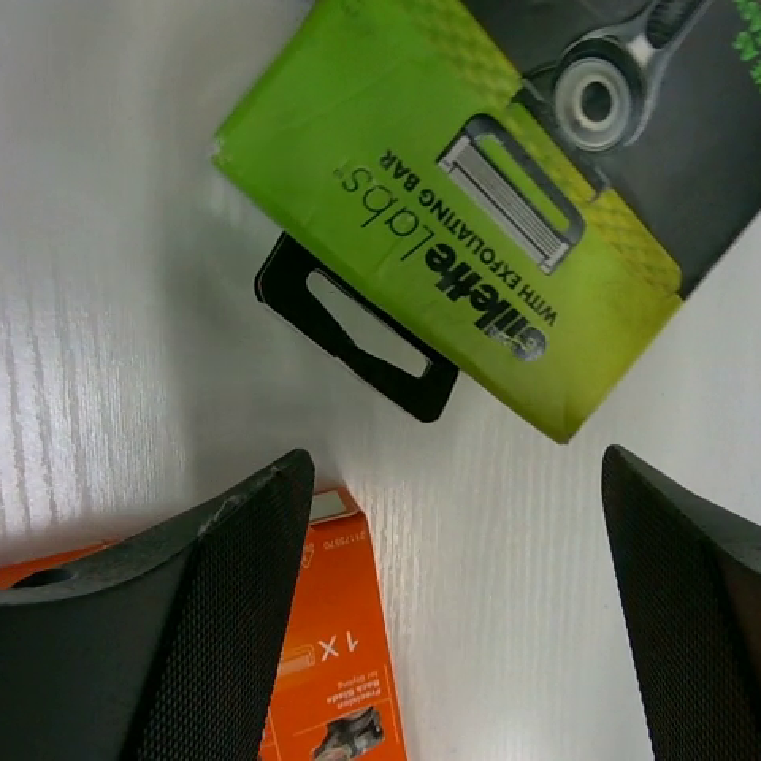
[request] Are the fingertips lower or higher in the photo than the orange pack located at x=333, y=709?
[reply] Higher
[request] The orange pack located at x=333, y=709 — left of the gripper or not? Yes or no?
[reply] Yes
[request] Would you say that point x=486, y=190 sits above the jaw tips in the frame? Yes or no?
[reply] Yes
